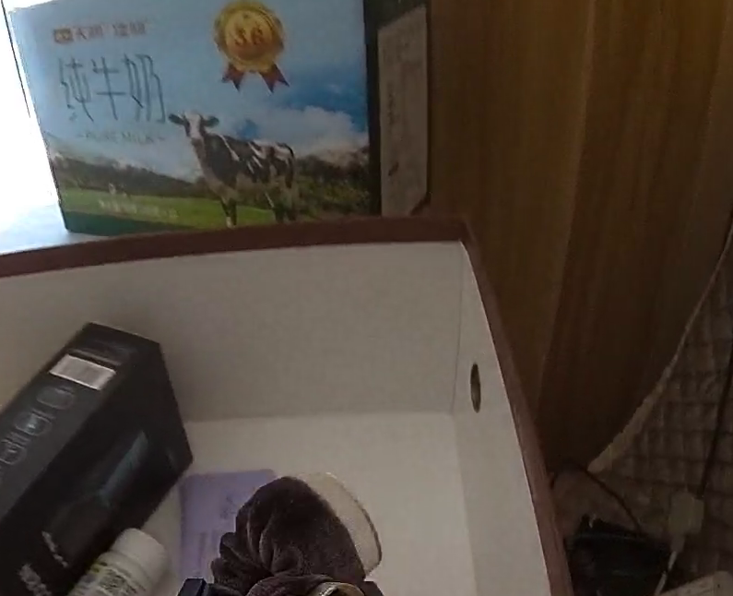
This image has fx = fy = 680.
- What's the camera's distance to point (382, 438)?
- It's about 35.4cm away.
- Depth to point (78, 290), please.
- Around 30.7cm.
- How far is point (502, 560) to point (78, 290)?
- It's about 22.2cm.
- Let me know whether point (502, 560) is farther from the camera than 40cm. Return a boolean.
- false
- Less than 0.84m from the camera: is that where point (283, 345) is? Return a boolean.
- true
